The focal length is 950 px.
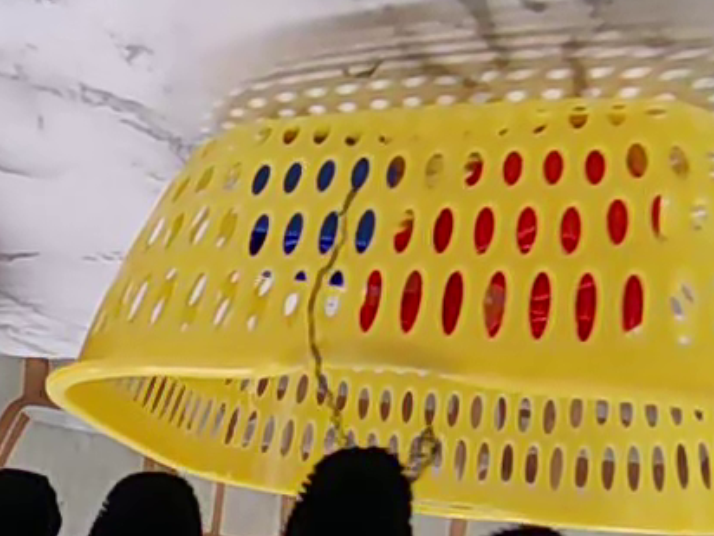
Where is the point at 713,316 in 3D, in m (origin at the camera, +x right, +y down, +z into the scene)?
(0.054, 0.009, 0.174)

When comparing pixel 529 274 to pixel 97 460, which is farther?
pixel 97 460

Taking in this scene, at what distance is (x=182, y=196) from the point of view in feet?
0.700

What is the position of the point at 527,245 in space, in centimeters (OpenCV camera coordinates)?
(2.8, -0.3, 18.5)

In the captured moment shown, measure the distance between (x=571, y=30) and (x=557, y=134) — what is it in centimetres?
1.8

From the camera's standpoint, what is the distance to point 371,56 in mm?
207

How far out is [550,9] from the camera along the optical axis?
0.192 metres

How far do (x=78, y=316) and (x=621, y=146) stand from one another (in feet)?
0.847

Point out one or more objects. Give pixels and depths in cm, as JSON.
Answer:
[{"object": "yellow basket", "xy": [470, 344], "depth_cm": 17.0}]

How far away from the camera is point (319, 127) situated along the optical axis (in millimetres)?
214

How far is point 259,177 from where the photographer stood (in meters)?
0.207

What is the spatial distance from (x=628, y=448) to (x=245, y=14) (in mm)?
176

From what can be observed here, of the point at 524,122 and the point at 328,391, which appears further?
the point at 328,391

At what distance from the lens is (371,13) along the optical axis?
194mm

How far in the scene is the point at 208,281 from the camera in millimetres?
190

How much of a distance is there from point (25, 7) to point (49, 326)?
0.242 metres

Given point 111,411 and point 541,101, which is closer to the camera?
point 541,101

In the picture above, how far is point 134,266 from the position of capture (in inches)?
8.12
